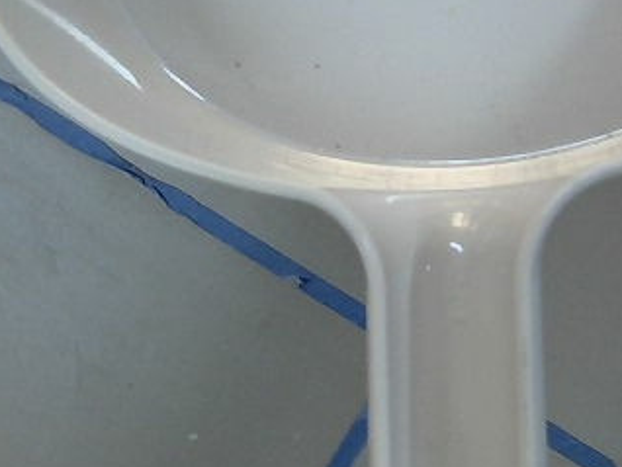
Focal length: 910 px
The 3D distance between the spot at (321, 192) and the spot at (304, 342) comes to 25.6 centimetres.
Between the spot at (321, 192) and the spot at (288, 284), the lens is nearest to the spot at (321, 192).
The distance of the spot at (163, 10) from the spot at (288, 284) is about 19.5 centimetres.
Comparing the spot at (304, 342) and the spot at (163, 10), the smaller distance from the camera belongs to the spot at (163, 10).
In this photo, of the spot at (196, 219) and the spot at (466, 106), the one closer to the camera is the spot at (466, 106).
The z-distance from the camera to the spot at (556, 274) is 38.1 centimetres.
